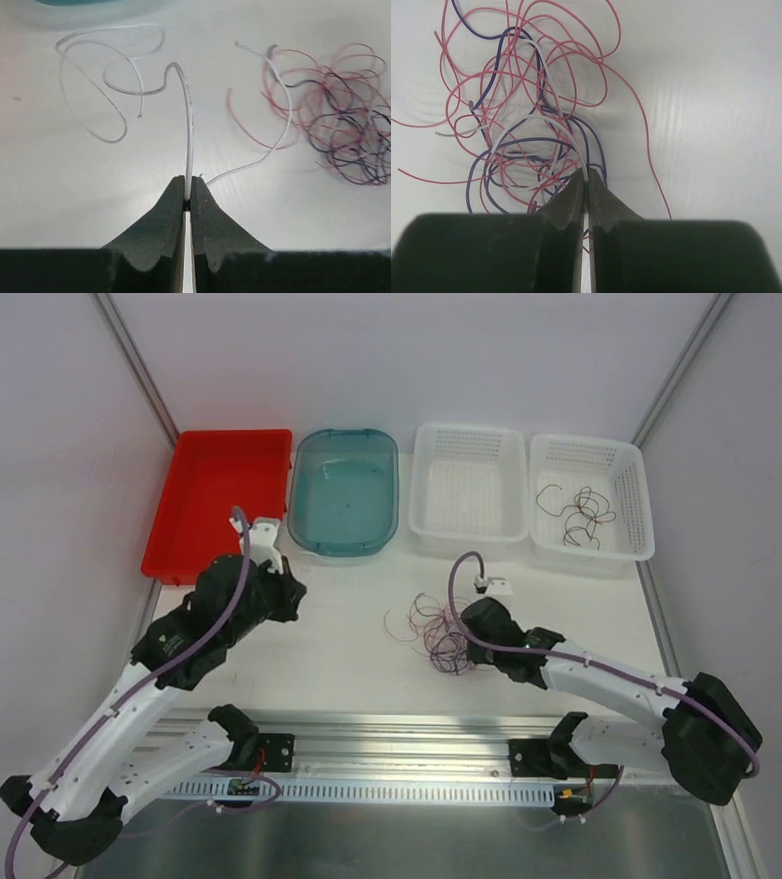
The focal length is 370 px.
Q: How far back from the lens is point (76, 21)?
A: 16.0 inches
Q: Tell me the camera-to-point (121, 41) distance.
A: 16.3 inches
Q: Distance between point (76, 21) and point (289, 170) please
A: 11.8 inches
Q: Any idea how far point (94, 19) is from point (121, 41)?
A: 1.6 inches
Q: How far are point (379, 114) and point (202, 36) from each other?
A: 9.7 inches
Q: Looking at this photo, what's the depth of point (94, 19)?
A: 16.2 inches
